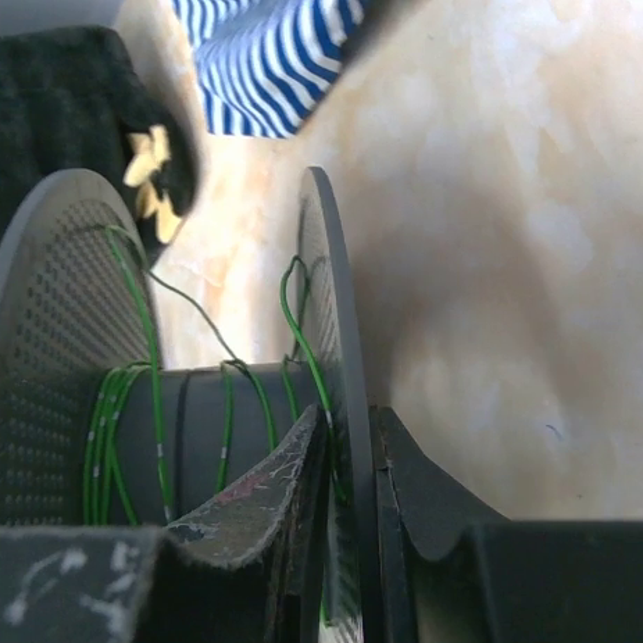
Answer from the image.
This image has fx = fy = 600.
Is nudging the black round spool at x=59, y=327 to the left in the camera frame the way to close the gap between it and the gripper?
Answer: No
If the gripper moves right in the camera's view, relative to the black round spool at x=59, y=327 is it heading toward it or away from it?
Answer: Away from it
